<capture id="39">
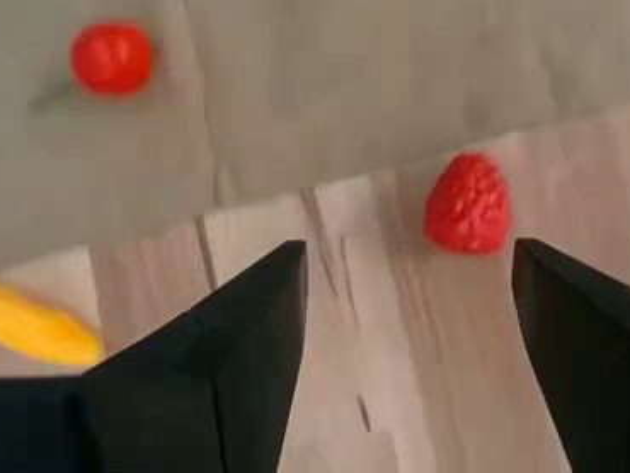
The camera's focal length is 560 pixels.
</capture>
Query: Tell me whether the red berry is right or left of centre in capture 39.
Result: right
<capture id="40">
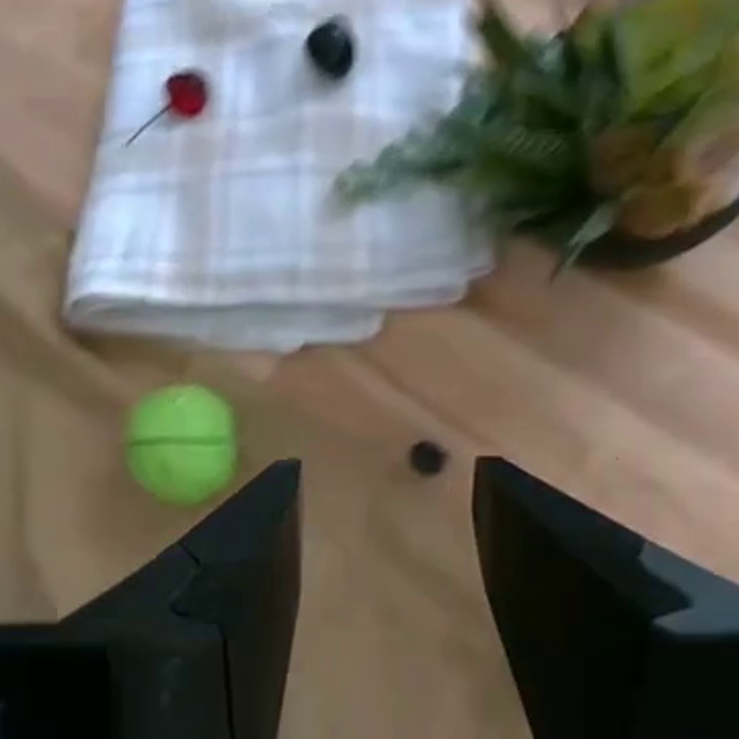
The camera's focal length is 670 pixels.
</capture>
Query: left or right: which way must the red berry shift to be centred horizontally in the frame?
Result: right
